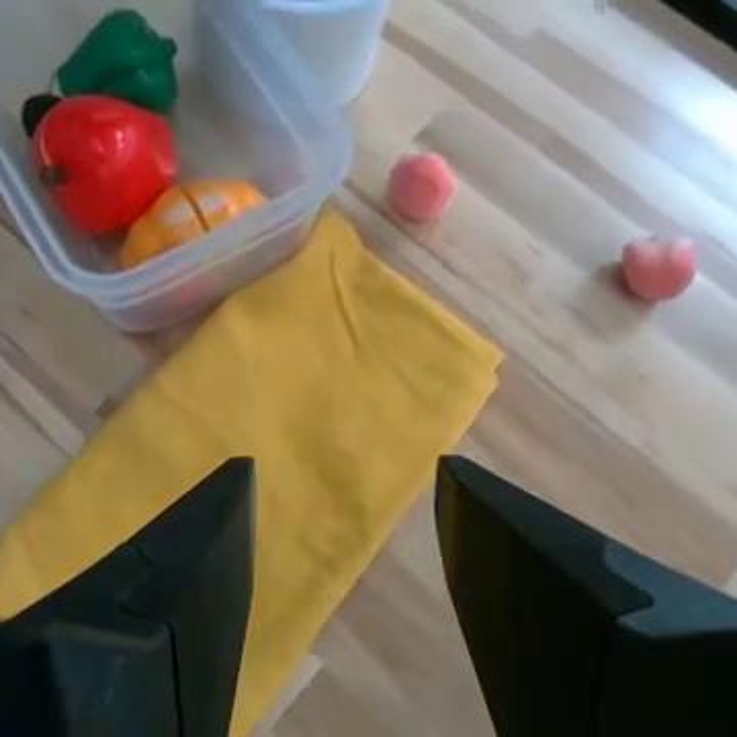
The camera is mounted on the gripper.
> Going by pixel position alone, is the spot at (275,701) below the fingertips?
Yes.
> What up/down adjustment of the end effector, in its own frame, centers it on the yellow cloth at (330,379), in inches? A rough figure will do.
Move the gripper 2 in down.
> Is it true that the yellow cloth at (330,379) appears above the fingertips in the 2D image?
Yes.
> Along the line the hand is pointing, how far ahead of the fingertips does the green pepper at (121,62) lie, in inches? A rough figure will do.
Around 9 in to go.
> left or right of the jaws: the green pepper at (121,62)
It's left for the green pepper at (121,62).
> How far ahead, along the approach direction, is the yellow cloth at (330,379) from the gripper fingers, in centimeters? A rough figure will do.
Still 18 cm.
